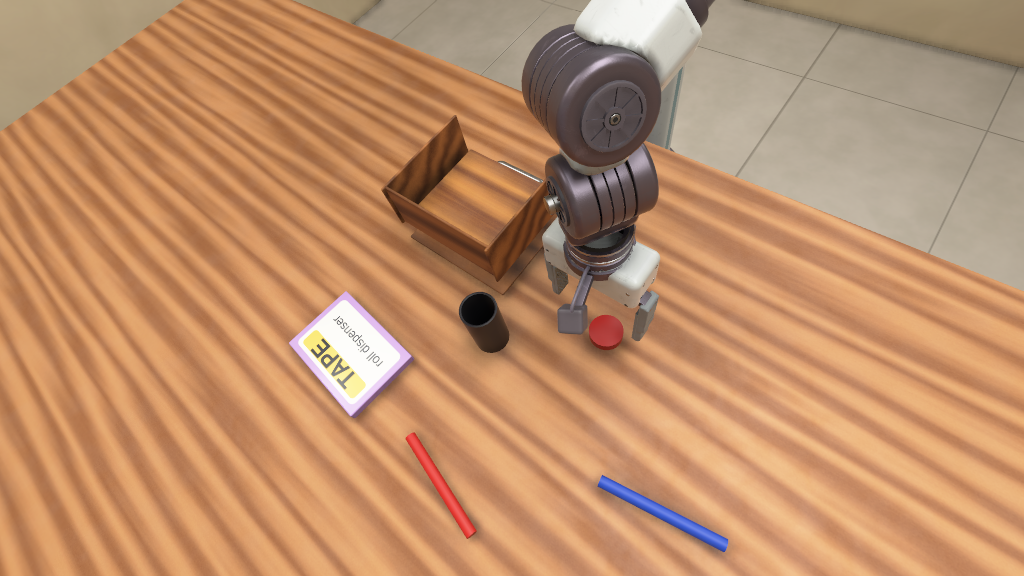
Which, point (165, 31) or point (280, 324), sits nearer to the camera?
point (280, 324)

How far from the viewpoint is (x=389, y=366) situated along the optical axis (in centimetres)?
63.4

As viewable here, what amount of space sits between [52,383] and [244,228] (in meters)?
0.367

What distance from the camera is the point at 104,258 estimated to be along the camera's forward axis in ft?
2.748

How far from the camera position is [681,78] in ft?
3.686

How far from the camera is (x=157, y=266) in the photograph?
0.808 m

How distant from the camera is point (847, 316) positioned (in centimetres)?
58.1

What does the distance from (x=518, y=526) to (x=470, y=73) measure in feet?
2.605

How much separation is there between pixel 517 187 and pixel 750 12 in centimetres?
201.2

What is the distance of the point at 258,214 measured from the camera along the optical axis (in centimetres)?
82.7

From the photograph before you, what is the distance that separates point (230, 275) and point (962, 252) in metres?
1.928

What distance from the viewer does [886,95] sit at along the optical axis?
1.712 metres

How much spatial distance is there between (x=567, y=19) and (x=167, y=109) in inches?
70.94

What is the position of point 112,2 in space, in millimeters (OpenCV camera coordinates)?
(-1463, -1045, 1706)

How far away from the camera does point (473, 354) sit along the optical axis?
63.8cm

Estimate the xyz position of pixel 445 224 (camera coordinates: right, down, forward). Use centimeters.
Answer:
(-8.5, -8.1, 59.3)

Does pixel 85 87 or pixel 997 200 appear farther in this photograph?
pixel 997 200

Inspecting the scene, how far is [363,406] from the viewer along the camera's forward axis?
2.032ft

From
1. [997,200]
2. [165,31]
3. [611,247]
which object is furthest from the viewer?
[997,200]

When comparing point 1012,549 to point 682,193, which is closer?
point 1012,549

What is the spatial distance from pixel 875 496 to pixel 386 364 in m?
0.585

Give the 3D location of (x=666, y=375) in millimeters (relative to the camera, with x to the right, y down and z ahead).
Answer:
(193, 110, 583)

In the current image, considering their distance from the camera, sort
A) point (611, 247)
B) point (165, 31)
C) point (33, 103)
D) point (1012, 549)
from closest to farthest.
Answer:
point (611, 247) < point (1012, 549) < point (165, 31) < point (33, 103)
